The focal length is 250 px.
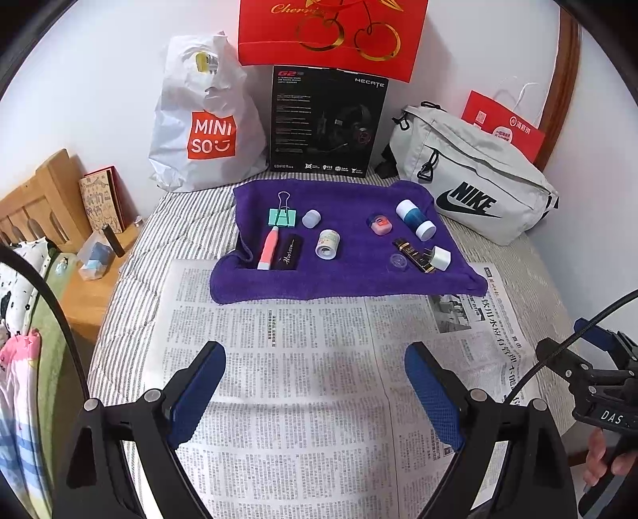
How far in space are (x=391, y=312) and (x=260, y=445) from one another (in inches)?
8.72

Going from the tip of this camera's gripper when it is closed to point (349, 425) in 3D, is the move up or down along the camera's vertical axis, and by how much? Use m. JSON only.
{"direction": "down", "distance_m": 0.111}

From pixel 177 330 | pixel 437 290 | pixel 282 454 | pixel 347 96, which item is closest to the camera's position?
pixel 282 454

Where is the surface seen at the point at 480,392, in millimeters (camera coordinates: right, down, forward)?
(59, 41, 66)

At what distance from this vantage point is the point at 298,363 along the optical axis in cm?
25.3

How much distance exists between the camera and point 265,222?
1.241 ft

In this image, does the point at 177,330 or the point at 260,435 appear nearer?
the point at 260,435

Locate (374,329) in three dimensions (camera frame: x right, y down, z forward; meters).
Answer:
(0.072, 0.064, 0.288)

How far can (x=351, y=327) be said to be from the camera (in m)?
0.29

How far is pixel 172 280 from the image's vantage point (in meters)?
0.30

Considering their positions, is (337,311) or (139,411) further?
(337,311)

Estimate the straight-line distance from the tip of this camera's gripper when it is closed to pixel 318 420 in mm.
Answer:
131

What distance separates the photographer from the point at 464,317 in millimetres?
309

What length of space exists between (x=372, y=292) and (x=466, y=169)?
0.32m

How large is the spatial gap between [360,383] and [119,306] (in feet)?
1.11

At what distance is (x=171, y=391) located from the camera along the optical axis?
0.07 m

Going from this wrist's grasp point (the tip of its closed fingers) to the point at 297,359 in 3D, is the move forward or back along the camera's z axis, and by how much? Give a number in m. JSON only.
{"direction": "forward", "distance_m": 0.125}

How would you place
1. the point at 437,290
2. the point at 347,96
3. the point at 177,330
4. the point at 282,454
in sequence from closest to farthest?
1. the point at 282,454
2. the point at 177,330
3. the point at 437,290
4. the point at 347,96

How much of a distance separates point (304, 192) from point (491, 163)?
0.38 meters

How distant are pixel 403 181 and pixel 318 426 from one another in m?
0.45

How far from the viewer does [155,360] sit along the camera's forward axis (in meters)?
0.23

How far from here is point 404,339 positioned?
283mm

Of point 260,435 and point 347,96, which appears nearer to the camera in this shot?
point 260,435

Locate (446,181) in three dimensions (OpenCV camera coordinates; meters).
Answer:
(0.252, -0.184, 0.397)

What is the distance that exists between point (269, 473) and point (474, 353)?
0.951ft

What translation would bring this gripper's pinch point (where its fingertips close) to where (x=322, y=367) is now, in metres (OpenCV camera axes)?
(0.008, 0.062, 0.122)

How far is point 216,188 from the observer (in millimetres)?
441
